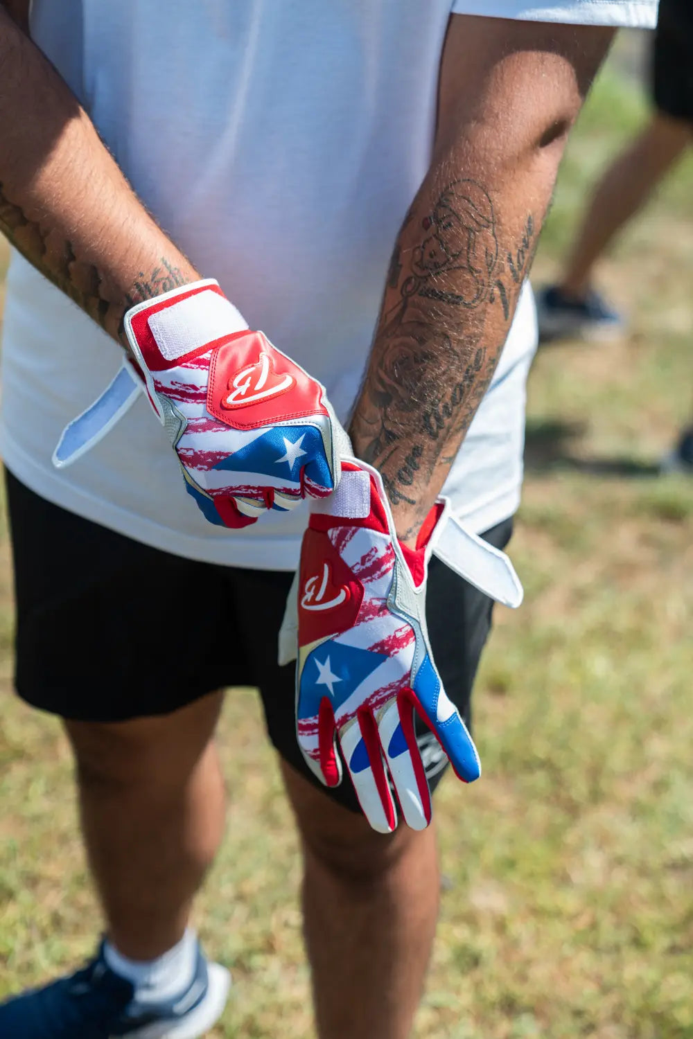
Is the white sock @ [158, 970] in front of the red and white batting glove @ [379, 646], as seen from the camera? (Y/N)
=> N.
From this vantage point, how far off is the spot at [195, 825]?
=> Depth: 133.3 centimeters.
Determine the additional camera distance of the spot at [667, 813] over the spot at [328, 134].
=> Something like 61.5 centimeters.
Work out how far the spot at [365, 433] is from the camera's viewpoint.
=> Roughly 102.9 centimeters.
